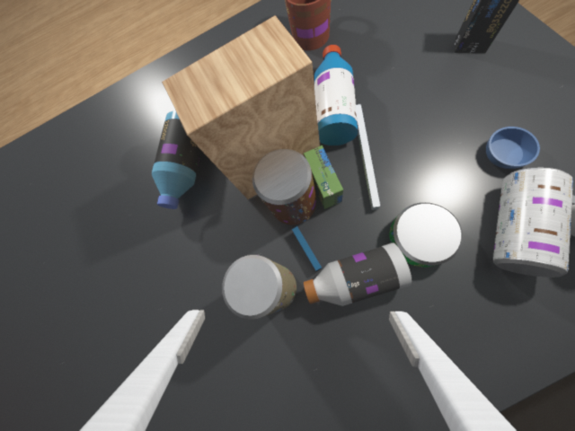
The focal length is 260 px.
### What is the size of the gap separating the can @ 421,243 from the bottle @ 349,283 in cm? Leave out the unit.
0.5

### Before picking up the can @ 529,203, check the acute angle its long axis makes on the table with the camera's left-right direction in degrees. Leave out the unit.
73

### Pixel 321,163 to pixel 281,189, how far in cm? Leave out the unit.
9.4

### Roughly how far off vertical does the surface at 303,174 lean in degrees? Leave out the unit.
88

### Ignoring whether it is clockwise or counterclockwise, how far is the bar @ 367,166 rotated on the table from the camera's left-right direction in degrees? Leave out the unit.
85

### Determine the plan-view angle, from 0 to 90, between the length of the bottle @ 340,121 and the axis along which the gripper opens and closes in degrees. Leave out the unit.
90

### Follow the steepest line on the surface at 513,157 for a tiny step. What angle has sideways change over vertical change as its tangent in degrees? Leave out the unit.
90

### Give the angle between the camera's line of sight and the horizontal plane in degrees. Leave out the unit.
71

